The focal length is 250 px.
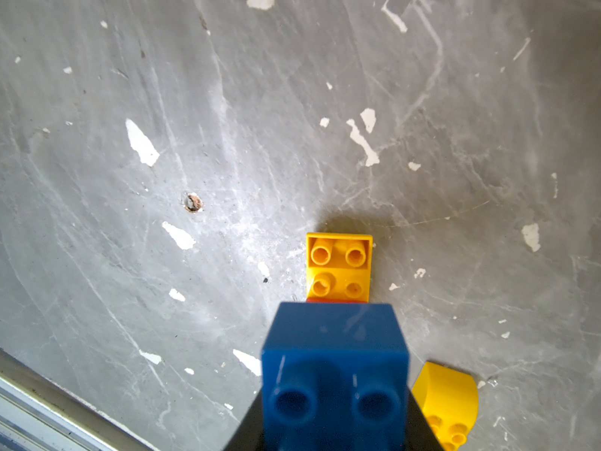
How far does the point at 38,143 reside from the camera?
155 mm

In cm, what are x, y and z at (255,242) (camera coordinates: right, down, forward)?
(-2.5, 0.9, 14.9)

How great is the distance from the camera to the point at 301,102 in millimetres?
124

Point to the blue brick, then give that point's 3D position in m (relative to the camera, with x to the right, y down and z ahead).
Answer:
[335,363], at (0.009, 0.031, 0.060)

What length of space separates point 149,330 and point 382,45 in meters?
0.209

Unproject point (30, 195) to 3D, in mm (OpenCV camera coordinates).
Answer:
(-154, -16, 165)

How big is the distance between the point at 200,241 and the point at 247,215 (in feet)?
0.107

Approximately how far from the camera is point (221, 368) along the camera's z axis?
0.181m

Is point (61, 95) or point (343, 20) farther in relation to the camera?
point (61, 95)

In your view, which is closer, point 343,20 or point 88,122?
point 343,20

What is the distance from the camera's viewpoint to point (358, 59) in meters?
0.115

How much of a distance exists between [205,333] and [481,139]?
0.192 m

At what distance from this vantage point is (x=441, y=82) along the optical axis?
11.1 cm

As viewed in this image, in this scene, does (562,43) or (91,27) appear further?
(91,27)

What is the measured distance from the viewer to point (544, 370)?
14.2 cm

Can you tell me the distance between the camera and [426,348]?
0.150 m

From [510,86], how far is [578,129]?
39mm

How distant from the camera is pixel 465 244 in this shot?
0.129m
